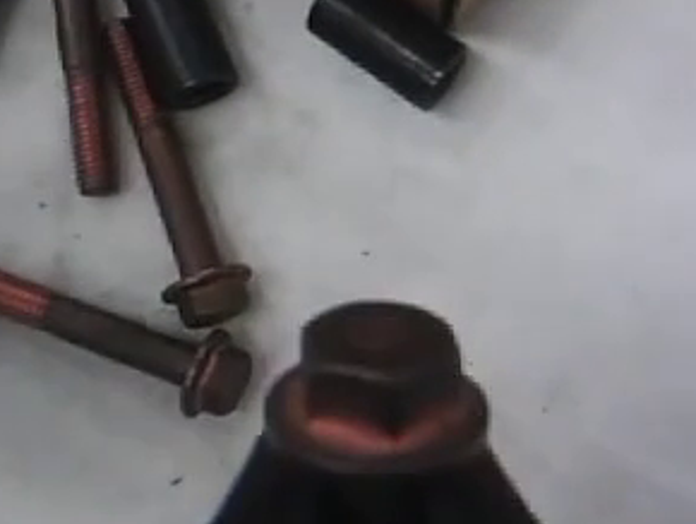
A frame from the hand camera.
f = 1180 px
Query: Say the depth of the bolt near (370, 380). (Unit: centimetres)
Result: 10.3 cm
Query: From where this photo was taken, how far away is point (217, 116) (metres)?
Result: 0.276 m
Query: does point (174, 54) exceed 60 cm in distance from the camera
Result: Nope
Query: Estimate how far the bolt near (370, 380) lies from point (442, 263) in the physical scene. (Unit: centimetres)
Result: 16.6 cm
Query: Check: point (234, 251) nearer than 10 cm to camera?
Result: Nope
